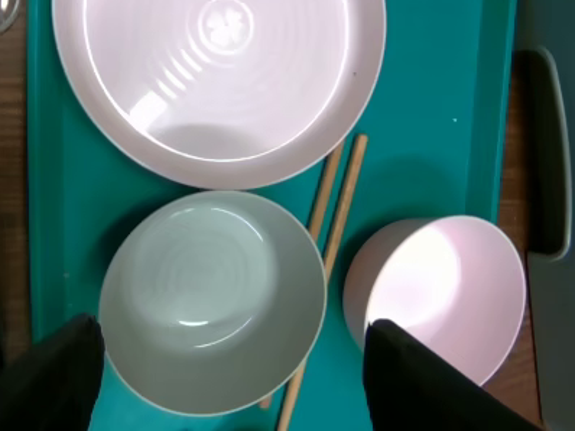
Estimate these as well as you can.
- Work out how far the small white bowl at [434, 278] is from the camera's viewpoint. I need it in cm. Just the number.
= 33.1
- In a straight line, how far is the white plate at [220, 5] from the fingertips? I need it in cm. Just the number.
= 21.3
- Looking at the gripper, is the small white bowl at [434, 278] off to its left or its right?
= right
